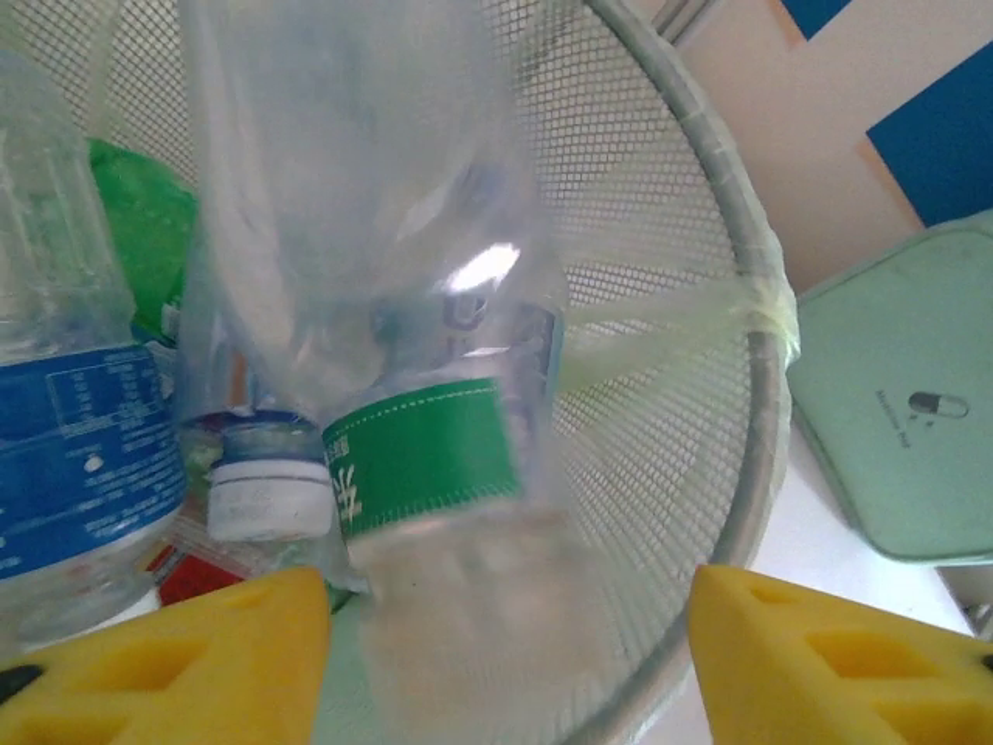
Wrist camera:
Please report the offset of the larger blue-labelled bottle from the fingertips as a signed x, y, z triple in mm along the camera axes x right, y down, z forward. (-97, -17, 42)
